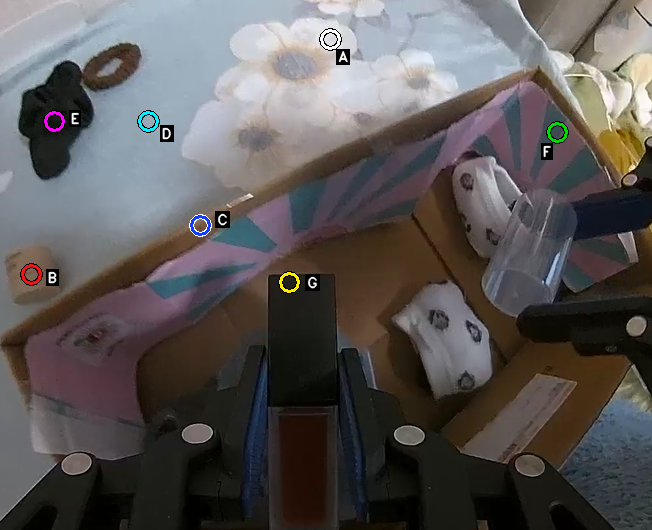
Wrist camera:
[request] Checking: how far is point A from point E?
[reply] around 24.1 centimetres
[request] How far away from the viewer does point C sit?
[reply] around 15.6 centimetres
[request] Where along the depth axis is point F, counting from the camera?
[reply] around 22.8 centimetres
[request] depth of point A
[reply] around 31.9 centimetres
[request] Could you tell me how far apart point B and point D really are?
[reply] around 14.1 centimetres
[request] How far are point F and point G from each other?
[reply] around 22.1 centimetres
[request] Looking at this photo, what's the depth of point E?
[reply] around 22.6 centimetres
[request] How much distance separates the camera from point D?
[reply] around 26.7 centimetres
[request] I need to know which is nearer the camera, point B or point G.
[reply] point G
